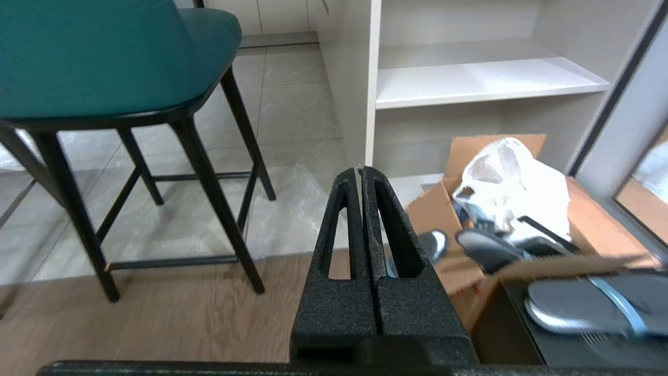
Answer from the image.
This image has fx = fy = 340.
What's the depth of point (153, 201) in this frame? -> 117.0 cm
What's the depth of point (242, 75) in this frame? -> 193.2 cm
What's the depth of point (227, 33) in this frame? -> 68.5 cm
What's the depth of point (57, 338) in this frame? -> 81.1 cm
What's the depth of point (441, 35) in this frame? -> 95.8 cm
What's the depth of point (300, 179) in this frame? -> 122.9 cm
